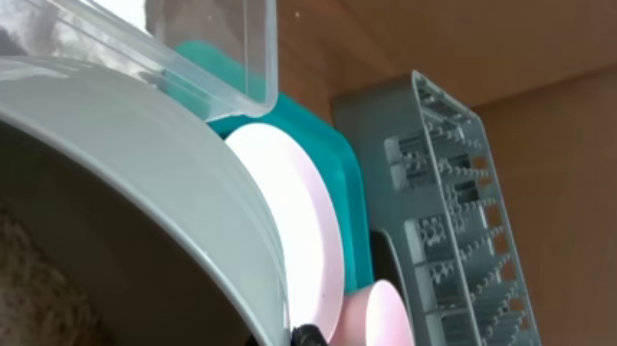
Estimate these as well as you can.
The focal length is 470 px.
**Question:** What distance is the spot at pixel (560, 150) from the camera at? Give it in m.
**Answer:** ~1.063 m

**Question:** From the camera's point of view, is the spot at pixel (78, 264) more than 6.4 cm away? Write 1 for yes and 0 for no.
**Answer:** 1

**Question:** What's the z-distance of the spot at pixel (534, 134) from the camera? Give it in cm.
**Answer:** ~109.8 cm

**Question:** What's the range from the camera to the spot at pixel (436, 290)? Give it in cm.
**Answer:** ~51.4 cm

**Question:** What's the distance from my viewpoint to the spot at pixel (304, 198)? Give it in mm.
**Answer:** ~433 mm

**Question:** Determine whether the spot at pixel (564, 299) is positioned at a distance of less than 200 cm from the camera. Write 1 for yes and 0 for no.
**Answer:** 1

